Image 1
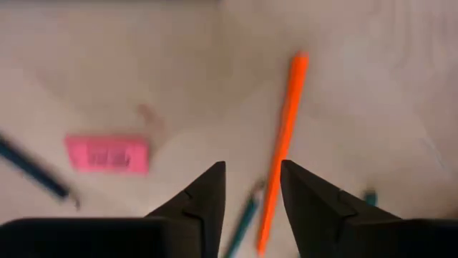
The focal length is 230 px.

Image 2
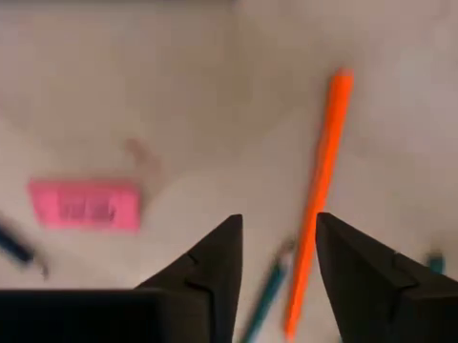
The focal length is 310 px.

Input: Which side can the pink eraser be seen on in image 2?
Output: left
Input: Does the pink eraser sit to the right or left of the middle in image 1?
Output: left
